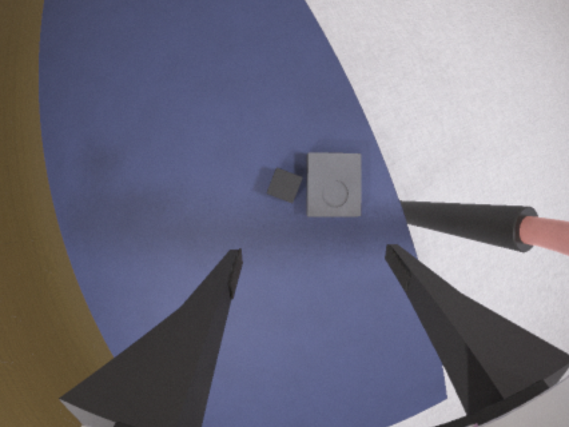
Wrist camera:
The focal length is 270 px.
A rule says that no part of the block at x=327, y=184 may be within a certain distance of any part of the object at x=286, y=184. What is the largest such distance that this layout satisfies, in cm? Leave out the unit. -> 0.7
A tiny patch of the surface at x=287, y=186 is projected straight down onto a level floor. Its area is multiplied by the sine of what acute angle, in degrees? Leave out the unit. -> 90
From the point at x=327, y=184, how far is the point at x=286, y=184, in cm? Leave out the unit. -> 5.9
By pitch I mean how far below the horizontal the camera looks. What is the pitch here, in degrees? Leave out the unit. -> 86
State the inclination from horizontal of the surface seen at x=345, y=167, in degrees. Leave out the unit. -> 0
